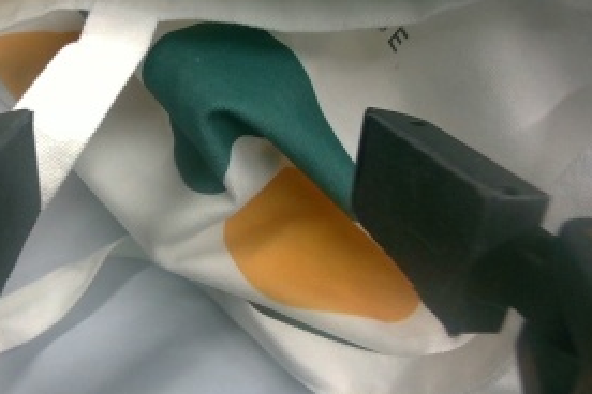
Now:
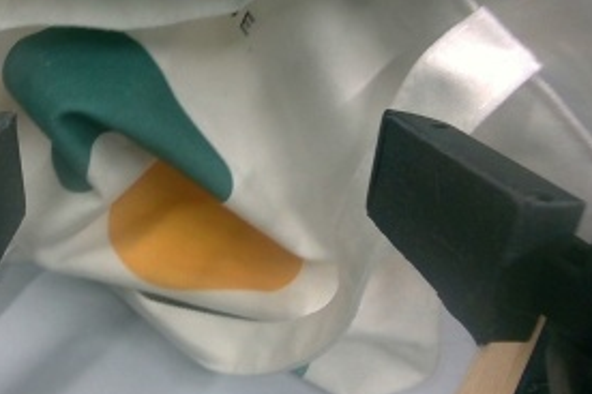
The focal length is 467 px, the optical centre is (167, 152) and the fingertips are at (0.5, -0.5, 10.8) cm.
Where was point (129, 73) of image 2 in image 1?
[279, 78]
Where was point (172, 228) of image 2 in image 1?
[290, 241]
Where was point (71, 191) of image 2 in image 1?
[198, 192]
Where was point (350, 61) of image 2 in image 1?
[528, 86]
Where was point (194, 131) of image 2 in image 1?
[337, 144]
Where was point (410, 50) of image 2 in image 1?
out of view
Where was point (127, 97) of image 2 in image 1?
[277, 101]
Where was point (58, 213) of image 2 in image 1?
[184, 212]
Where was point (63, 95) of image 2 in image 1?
[214, 92]
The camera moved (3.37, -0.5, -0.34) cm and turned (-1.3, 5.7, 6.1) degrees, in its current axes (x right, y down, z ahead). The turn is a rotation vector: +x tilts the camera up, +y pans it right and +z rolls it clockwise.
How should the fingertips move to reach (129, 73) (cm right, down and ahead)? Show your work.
Match in image 1: (279, 78)
Lens distortion: small
Without the rotation = (279, 78) rotated by (1.3, -5.7, -6.1) degrees = (222, 60)
Parallax in x = 222 - 129 = 93 px
Pixels from centre = 222 - 167 = 55 px
Depth = (focal length * move right - pixels from centre * move ahead) / parallax = (467 * 3.37 - 55 * (-0.34)) / 93 = (1573.79 - (-18.7)) / 93 = 1592.49 / 93 = 17.1 cm
Right of the camera = (x - centre x) * depth / focal length = (129 - 167) * 17.1 / 467 = -1.4 cm
Down from the camera = (y - centre y) * depth / focal length = (73 - 152) * 17.1 / 467 = -2.9 cm
Offset = (right, down, depth) - fingertips = (-1.4, -2.9, 17.1) - (0.5, -0.5, 10.8) = (-1.9, -2.4, 6.3) cm
Between the fingers? no
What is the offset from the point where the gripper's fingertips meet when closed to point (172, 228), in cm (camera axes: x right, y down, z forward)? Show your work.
Match in image 1: (290, 241)
Lens distortion: small
Without the rotation = (290, 241) rotated by (1.3, -5.7, -6.1) degrees = (249, 218)
Parallax in x = 249 - 172 = 77 px
Pixels from centre = 249 - 167 = 82 px
Depth = (focal length * move right - pixels from centre * move ahead) / parallax = (467 * 3.37 - 82 * (-0.34)) / 77 = (1573.79 - (-27.88)) / 77 = 1601.67 / 77 = 20.8 cm
Right of the camera = (x - centre x) * depth / focal length = (172 - 167) * 20.8 / 467 = 0.2 cm
Down from the camera = (y - centre y) * depth / focal length = (228 - 152) * 20.8 / 467 = 3.4 cm
Offset = (right, down, depth) - fingertips = (0.2, 3.4, 20.8) - (0.5, -0.5, 10.8) = (-0.3, 3.9, 10.0) cm
Between the fingers? no
